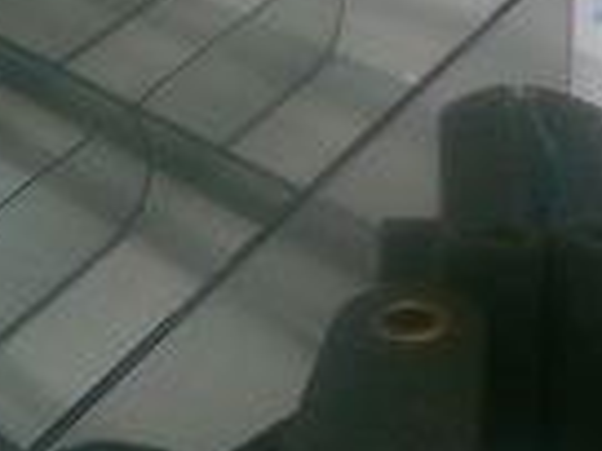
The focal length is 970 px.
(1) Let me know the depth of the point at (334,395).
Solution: I'd estimate 7 cm.
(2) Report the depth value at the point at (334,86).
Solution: Roughly 22 cm.
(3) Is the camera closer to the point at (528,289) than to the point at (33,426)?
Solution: yes
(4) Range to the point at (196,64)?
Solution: 23 cm or so.
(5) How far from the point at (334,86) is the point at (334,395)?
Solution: The distance is about 16 cm.
